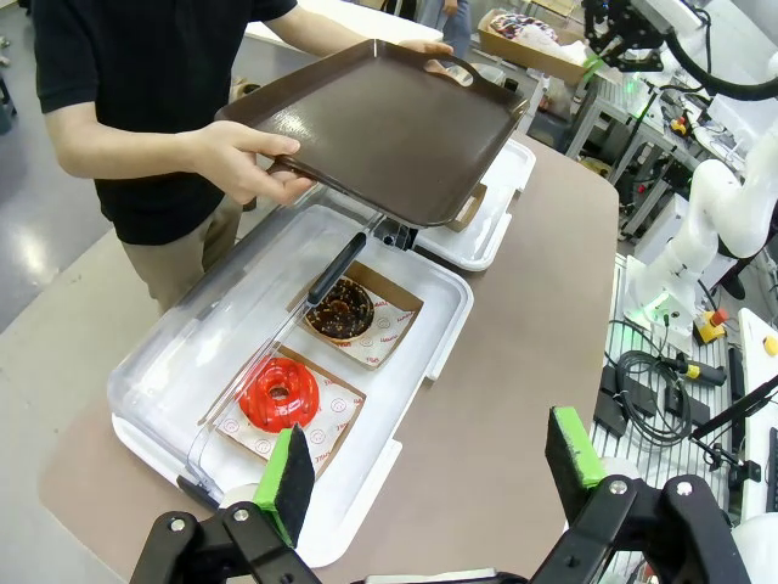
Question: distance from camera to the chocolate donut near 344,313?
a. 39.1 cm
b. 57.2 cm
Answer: b.

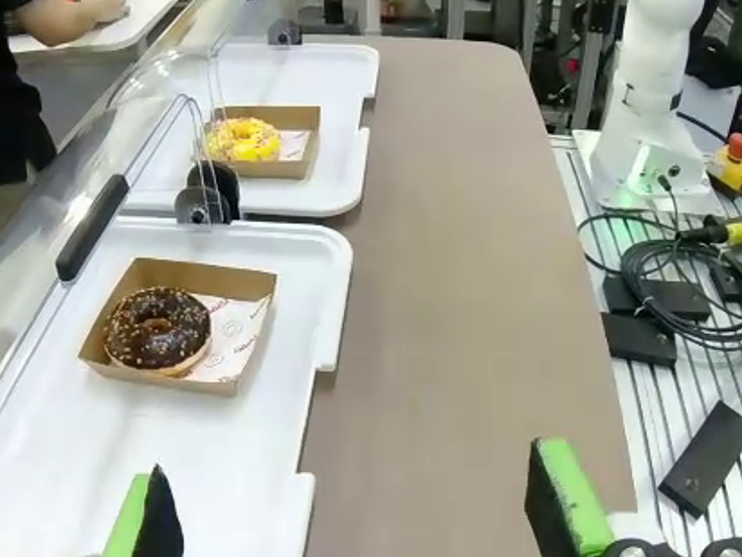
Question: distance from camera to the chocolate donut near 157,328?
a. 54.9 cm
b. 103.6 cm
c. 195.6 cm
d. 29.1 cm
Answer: a.

